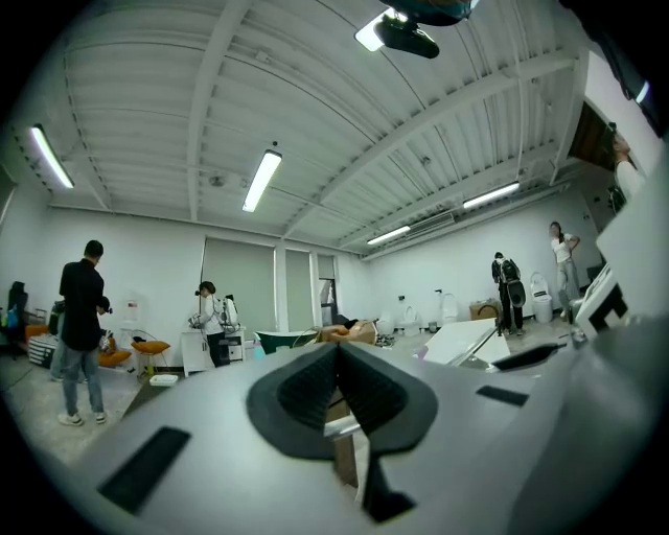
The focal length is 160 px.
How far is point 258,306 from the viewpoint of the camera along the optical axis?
308.6 centimetres

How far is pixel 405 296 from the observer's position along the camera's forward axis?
4448 millimetres

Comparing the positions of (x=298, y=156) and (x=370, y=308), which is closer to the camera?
(x=298, y=156)

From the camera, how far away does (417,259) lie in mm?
4263

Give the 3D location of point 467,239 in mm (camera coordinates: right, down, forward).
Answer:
(3347, -671, 3265)

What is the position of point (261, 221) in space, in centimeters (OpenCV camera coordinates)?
(-154.0, -96.1, 309.6)

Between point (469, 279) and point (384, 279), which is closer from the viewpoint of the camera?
point (469, 279)

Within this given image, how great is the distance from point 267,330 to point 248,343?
0.488 metres

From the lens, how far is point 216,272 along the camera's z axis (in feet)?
8.801

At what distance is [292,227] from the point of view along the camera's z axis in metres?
3.130

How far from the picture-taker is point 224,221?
266.3 centimetres

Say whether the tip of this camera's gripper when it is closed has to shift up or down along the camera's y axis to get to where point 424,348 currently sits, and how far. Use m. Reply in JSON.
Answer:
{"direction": "down", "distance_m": 0.718}

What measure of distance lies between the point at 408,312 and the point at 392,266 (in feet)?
5.041

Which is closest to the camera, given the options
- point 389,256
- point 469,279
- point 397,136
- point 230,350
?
point 397,136

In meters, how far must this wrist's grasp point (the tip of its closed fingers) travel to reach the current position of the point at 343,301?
4.463

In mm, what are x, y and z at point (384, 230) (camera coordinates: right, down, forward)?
(1282, -938, 3951)

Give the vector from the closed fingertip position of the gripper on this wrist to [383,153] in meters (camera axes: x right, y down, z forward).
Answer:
(0.545, -1.357, 1.434)

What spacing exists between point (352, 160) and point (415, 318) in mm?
3907

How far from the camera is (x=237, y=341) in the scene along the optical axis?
2.166 meters

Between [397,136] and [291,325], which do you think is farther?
[291,325]

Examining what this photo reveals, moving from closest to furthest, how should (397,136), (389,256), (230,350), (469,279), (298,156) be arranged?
(397,136) → (298,156) → (230,350) → (469,279) → (389,256)

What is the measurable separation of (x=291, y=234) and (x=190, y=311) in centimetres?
259.7

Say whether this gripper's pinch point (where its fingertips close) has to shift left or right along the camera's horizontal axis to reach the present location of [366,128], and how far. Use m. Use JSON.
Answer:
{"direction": "right", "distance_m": 0.339}

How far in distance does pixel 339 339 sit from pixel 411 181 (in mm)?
3083

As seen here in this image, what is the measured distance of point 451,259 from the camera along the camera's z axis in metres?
3.567

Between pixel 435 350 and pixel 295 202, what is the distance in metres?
2.887

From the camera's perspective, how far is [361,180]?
2242mm
